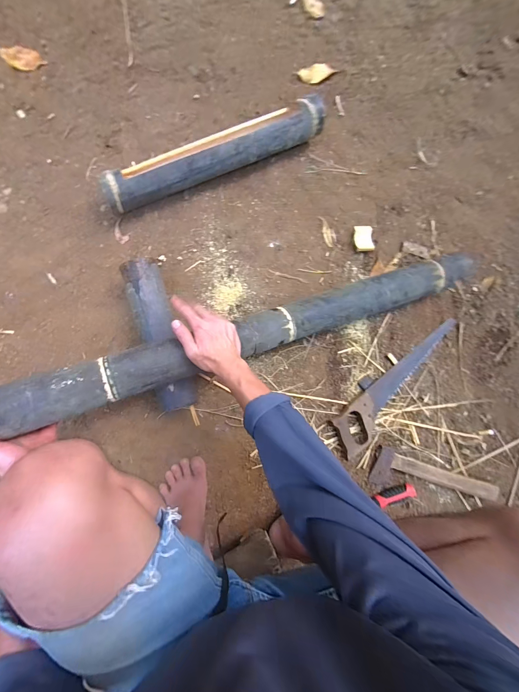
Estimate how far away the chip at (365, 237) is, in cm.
69.6
